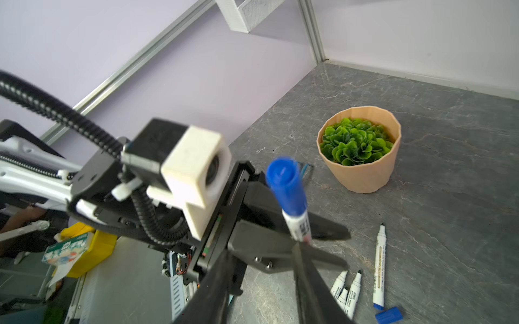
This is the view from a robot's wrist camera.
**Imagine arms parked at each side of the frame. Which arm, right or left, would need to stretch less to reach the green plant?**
Right.

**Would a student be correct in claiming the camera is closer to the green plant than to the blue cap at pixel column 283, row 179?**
No.

